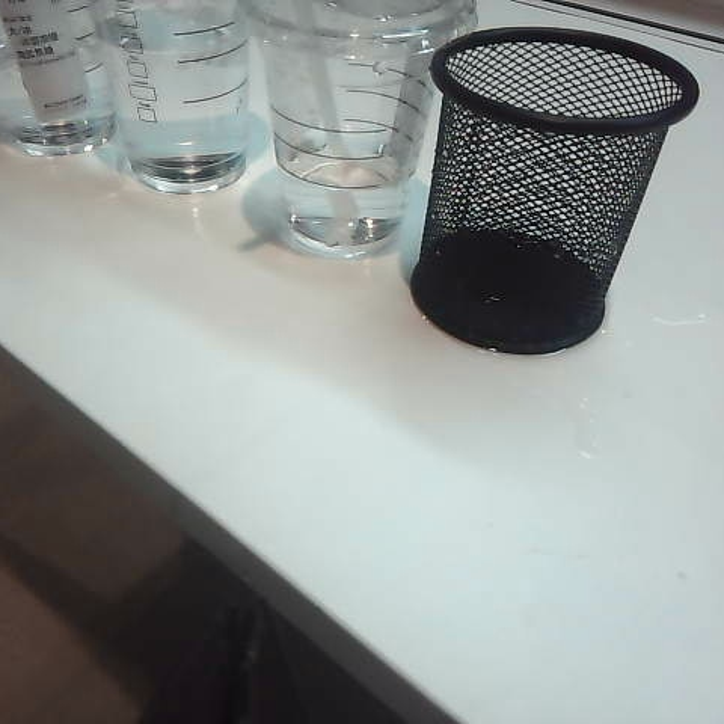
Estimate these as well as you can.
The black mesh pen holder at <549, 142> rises 10cm from the table.
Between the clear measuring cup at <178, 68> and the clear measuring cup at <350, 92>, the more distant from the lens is the clear measuring cup at <178, 68>.
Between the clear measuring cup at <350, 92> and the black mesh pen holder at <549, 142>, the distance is 8cm.
